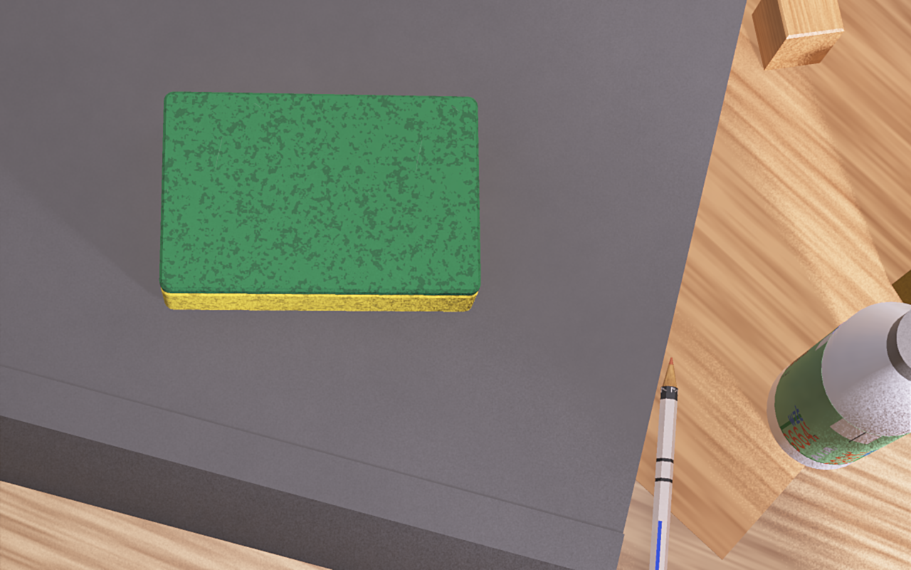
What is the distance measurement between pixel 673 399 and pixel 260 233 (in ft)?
0.99

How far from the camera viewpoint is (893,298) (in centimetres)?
90.5

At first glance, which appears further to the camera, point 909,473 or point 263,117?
point 909,473

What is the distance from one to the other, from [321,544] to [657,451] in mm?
183

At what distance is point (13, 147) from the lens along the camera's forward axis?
66.6 cm

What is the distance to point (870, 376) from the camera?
762 mm

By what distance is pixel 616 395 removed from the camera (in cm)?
66.3

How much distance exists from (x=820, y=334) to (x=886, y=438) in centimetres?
10.9

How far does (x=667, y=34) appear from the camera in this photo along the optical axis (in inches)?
27.48

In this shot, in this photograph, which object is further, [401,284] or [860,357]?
[860,357]

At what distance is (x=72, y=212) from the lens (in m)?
0.66

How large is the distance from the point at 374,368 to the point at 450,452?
39 millimetres

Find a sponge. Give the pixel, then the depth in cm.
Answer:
(319, 202), 63.9 cm

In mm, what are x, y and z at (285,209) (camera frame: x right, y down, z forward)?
(-57, -25, 637)

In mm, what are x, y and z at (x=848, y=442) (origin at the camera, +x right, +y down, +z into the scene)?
(169, 68, 816)

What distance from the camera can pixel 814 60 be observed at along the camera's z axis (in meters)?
0.93

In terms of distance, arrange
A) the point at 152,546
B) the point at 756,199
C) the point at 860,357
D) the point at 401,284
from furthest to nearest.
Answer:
the point at 756,199 → the point at 152,546 → the point at 860,357 → the point at 401,284

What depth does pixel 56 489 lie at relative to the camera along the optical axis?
82.3 centimetres
